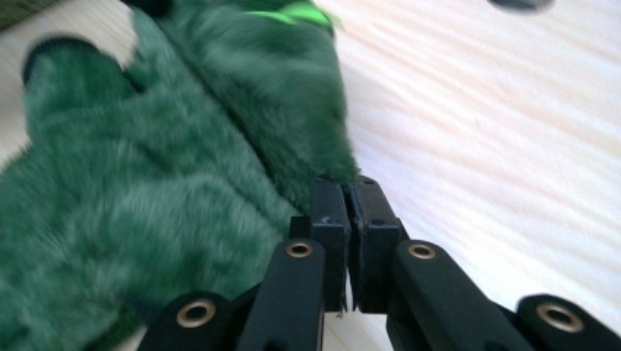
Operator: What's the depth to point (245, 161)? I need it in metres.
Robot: Approximately 0.160 metres.
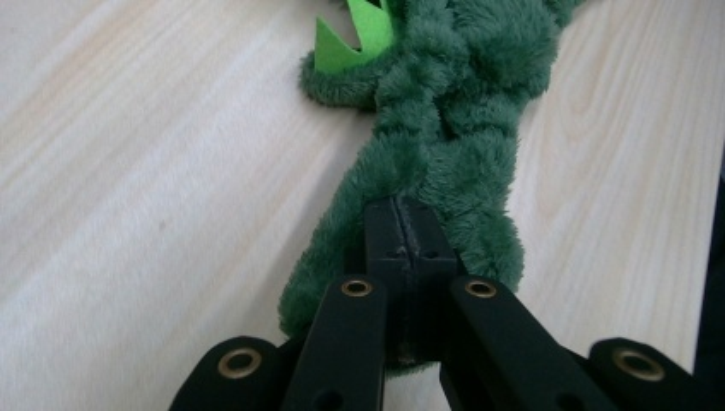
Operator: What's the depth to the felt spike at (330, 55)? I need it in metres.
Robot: Approximately 0.118 metres.
